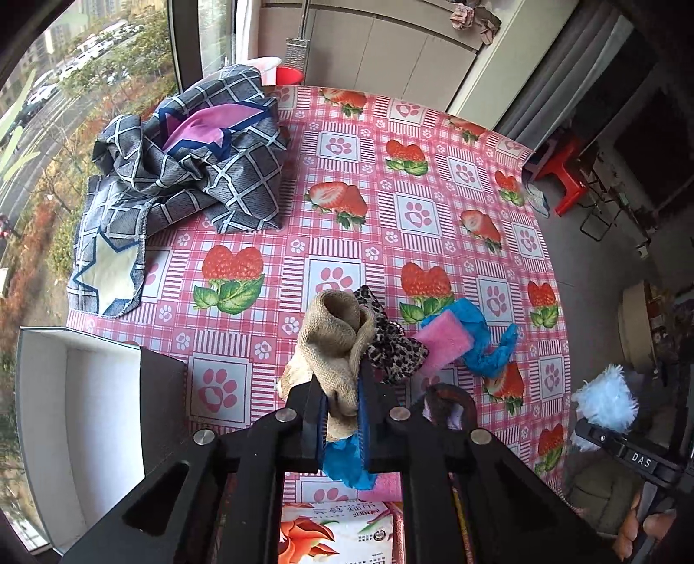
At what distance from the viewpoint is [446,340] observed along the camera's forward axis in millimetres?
252

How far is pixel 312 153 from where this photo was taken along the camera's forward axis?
0.38 metres

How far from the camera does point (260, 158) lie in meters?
0.28

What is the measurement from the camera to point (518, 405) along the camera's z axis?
0.976ft

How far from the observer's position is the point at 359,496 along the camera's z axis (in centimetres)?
22.7

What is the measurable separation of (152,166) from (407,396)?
0.42 metres

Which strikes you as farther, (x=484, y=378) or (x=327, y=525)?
(x=484, y=378)

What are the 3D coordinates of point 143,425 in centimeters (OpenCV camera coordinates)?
(-14.8, 9.7, 14.2)

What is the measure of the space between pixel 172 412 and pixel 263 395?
97 millimetres

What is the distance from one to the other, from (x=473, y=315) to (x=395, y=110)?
391 mm

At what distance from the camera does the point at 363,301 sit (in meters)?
0.28

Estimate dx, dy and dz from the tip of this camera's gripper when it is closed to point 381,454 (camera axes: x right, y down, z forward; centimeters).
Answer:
(1.2, 0.9, -6.7)

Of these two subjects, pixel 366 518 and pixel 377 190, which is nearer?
pixel 366 518

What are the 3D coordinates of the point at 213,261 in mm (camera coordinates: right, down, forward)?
(-151, -41, 290)

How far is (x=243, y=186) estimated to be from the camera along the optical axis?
273mm

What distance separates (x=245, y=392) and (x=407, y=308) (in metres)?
0.21

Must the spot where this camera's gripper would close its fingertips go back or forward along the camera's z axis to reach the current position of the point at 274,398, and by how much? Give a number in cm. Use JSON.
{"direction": "forward", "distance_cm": 12.4}

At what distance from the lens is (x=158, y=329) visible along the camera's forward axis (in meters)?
0.25

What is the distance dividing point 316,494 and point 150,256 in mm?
343

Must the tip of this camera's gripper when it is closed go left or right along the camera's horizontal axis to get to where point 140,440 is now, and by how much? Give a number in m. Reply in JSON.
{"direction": "left", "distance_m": 0.149}

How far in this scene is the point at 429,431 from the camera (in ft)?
0.22

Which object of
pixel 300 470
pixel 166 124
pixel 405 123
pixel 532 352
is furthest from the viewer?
pixel 405 123

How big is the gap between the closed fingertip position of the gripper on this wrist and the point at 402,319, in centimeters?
19.4

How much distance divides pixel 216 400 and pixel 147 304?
5.56 inches

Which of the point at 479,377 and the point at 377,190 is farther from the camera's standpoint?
the point at 377,190

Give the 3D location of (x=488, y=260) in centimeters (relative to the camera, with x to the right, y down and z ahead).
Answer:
(23.0, -5.5, 36.8)

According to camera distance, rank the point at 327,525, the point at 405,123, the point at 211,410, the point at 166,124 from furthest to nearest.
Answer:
the point at 405,123 → the point at 166,124 → the point at 211,410 → the point at 327,525
